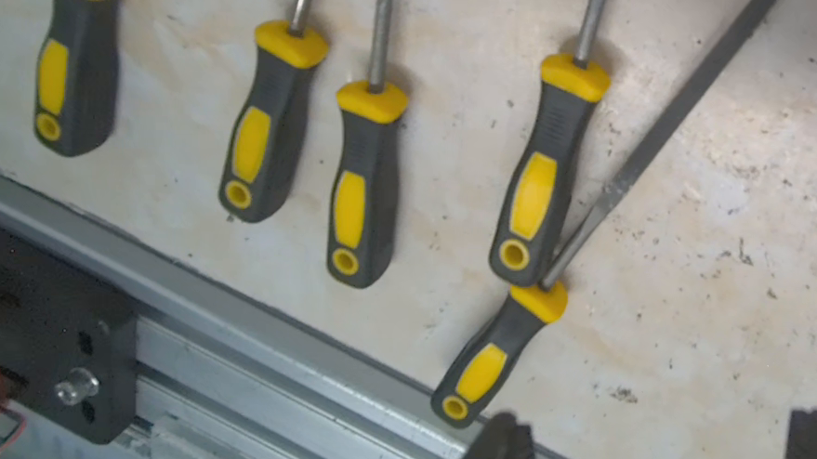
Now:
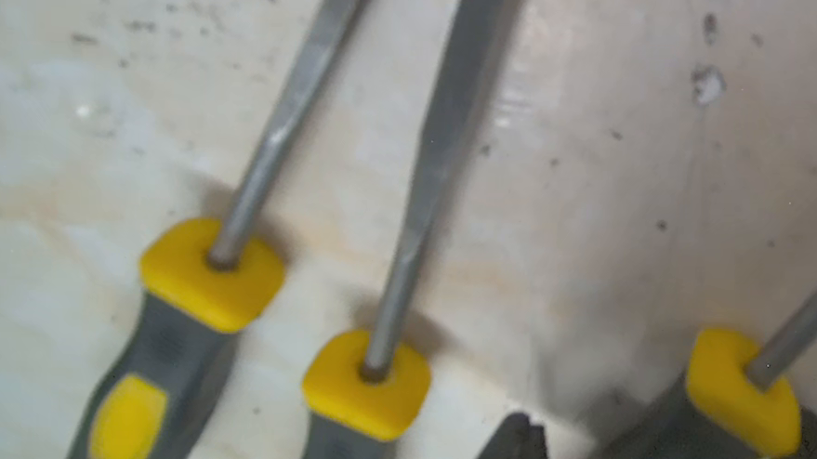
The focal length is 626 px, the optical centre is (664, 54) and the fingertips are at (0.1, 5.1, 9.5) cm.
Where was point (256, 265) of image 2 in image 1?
[312, 36]
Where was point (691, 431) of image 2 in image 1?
[552, 100]
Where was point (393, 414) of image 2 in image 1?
[388, 108]
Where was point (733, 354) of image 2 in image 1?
[563, 51]
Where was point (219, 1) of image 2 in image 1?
out of view
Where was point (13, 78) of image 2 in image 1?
out of view
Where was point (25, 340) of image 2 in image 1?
[198, 135]
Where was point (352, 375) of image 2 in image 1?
[363, 90]
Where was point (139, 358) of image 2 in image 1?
[256, 96]
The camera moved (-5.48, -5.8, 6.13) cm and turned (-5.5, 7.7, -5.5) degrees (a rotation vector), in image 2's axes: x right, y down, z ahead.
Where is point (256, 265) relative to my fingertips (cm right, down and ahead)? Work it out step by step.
Same point in image 1: (312, 36)
Lens distortion: small
With the camera's turn undone = (312, 36) rotated by (5.5, -7.7, 5.5) degrees = (194, -71)
Parallax in y = -71 - 265 = -336 px
Pixels from centre = -71 - 54 = -125 px
Depth = (focal length * move down - pixels from centre * move ahead) / parallax = (626 * (-5.8) - (-125) * 6.13) / (-336) = (-3630.8 - (-766.25)) / (-336) = -2864.55 / (-336) = 8.5 cm
Right of the camera: about -5.6 cm
Down from the camera: about 2.7 cm
Offset = (right, down, depth) - fingertips = (-5.6, 2.7, 8.5) - (0.1, 5.1, 9.5) = (-5.7, -2.4, -1.0) cm
Is that point where the fingertips would close? no
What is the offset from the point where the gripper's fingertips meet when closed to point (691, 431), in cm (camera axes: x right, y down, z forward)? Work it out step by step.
Same point in image 1: (552, 100)
Lens distortion: small
With the camera's turn undone = (552, 100) rotated by (5.5, -7.7, 5.5) degrees = (462, 25)
Parallax in y = 25 - 431 = -406 px
Pixels from centre = 25 - 54 = -29 px
Depth = (focal length * move down - pixels from centre * move ahead) / parallax = (626 * (-5.8) - (-29) * 6.13) / (-406) = (-3630.8 - (-177.77)) / (-406) = -3453.03 / (-406) = 8.5 cm
Right of the camera: about 0.4 cm
Down from the camera: about 4.8 cm
Offset = (right, down, depth) - fingertips = (0.4, 4.8, 8.5) - (0.1, 5.1, 9.5) = (0.3, -0.3, -1.0) cm
Is that point where the fingertips would close? yes
